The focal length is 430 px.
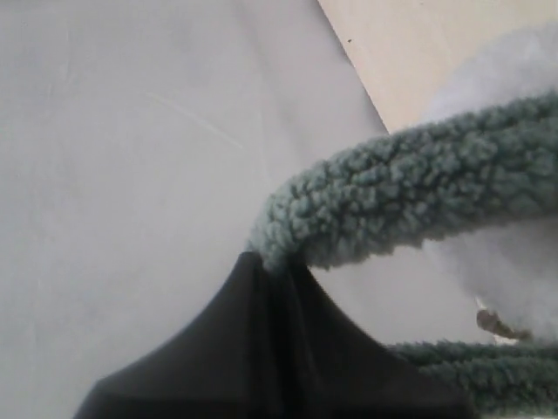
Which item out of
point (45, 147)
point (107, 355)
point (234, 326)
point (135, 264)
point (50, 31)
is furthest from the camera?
point (50, 31)

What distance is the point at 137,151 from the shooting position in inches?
20.97

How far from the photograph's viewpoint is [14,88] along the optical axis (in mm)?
545

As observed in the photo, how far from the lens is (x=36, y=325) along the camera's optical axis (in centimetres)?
43.8

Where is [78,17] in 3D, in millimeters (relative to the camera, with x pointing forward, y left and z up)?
(602, 277, 240)

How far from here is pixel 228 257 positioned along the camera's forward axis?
1.621ft

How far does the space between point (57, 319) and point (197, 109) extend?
0.966 feet

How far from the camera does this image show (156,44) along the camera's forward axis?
600 millimetres

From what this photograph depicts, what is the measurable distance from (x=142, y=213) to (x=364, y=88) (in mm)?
348

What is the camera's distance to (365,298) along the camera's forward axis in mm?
490

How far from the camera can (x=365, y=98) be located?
61.1cm

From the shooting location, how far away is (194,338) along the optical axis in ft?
0.239

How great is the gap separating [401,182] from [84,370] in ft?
1.421

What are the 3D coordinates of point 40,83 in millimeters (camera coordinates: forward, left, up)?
(553, 302, 136)

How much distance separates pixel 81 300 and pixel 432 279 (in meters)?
0.392

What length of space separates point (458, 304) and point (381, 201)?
455 mm

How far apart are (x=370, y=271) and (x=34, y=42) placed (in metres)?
0.526

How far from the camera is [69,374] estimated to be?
0.425 meters

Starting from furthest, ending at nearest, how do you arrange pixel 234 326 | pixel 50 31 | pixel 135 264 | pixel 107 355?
pixel 50 31, pixel 135 264, pixel 107 355, pixel 234 326

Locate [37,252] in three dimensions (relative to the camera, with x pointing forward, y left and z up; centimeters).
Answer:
(46.8, 25.8, -6.7)

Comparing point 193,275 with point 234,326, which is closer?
point 234,326

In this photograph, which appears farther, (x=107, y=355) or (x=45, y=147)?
(x=45, y=147)

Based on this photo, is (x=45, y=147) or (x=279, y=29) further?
(x=279, y=29)
